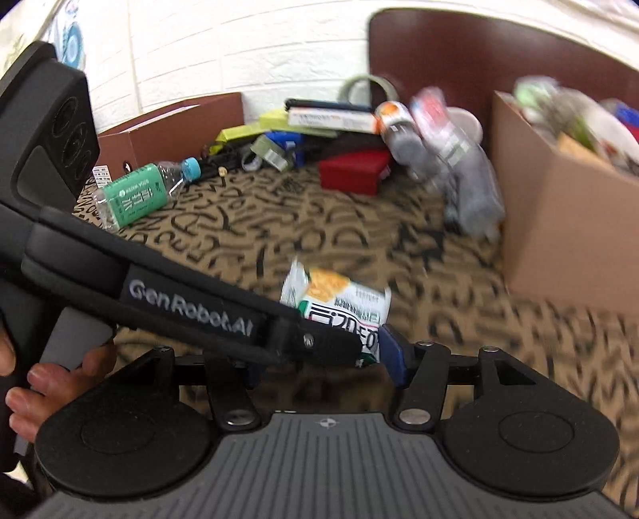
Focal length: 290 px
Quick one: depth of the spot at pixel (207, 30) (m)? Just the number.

0.467

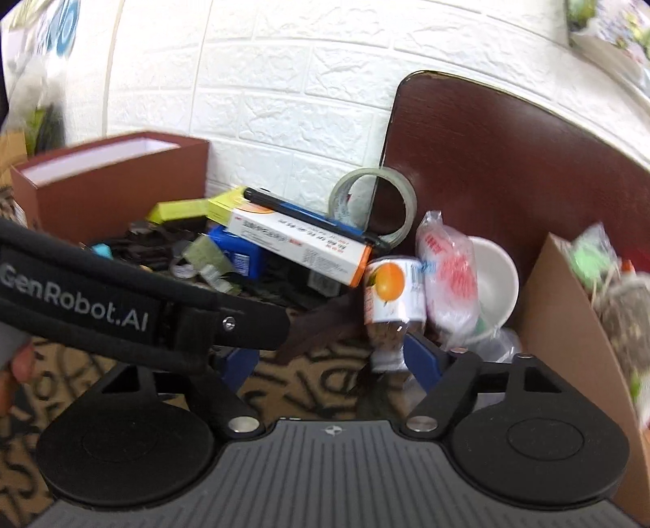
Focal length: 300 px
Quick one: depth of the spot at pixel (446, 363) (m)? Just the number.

0.096

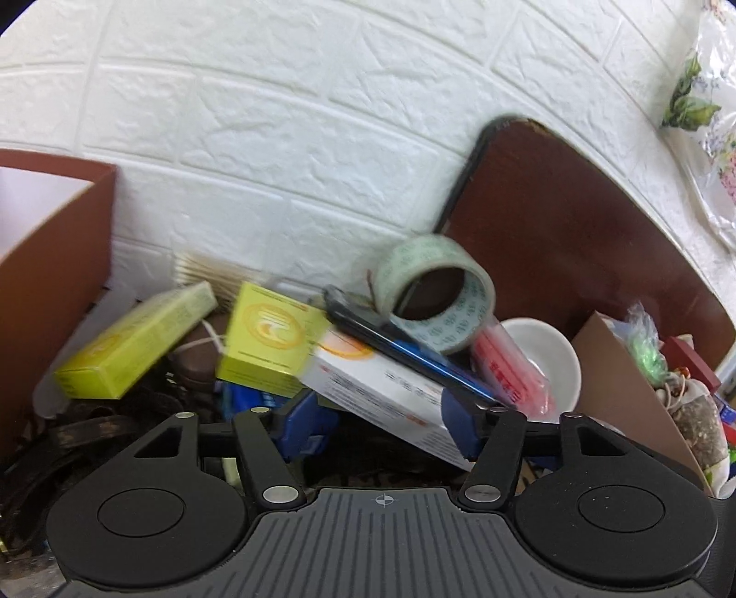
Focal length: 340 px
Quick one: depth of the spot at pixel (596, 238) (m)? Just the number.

0.292

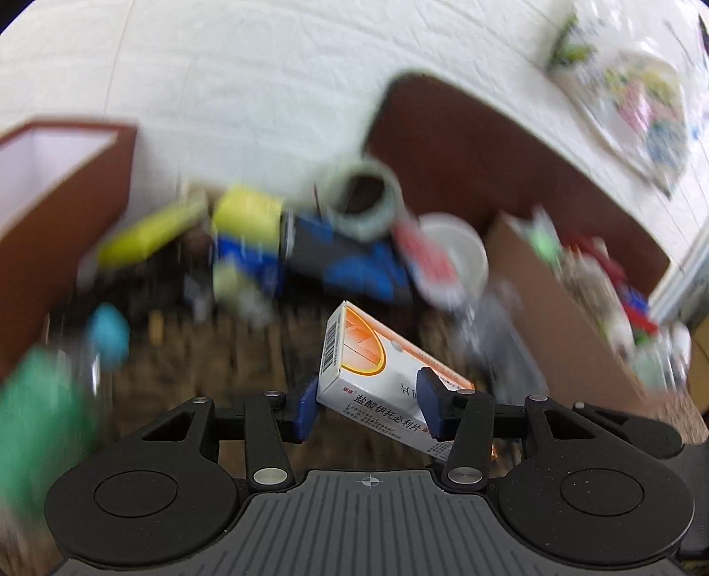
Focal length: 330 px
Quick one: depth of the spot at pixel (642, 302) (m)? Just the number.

0.347

